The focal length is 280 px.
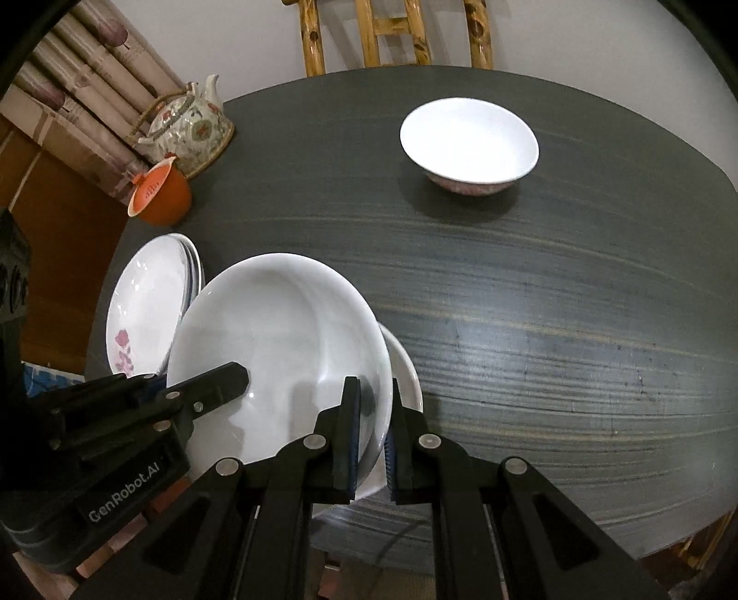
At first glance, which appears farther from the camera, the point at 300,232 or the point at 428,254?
the point at 300,232

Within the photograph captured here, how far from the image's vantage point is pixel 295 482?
6.2cm

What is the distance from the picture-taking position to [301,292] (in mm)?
130

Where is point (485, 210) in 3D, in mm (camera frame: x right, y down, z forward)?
(101, -87, 218)

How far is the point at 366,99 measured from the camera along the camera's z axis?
0.297 meters

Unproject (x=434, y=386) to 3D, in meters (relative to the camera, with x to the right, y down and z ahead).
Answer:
(0.047, 0.052, 0.192)

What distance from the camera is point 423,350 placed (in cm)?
20.0

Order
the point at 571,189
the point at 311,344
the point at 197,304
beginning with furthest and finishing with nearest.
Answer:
1. the point at 571,189
2. the point at 311,344
3. the point at 197,304

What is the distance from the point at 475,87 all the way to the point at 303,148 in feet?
0.792

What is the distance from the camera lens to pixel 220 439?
12.6 centimetres

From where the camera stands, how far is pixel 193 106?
265 millimetres

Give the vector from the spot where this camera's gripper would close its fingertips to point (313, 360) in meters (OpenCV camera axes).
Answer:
(-0.029, -0.011, 0.017)

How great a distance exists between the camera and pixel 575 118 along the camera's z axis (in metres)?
0.224

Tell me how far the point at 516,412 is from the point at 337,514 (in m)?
0.154

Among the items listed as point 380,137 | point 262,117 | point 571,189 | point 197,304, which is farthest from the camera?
point 262,117

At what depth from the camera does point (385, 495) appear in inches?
6.94

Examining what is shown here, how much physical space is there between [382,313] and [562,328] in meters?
0.141

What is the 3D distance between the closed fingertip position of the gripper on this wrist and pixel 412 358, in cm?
7.8

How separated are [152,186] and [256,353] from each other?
0.284 metres

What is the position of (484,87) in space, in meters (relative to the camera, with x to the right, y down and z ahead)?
(0.155, -0.299, 0.265)

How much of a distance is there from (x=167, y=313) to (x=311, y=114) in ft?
1.014

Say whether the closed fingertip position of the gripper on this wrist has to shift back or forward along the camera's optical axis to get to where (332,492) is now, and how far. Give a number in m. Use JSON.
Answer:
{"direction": "back", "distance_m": 0.064}

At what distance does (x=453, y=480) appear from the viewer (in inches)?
2.39

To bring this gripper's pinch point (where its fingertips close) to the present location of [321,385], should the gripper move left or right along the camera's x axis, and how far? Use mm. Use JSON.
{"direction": "left", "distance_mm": 26}

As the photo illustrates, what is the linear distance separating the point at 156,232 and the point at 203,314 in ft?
1.086

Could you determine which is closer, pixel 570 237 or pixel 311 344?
pixel 311 344
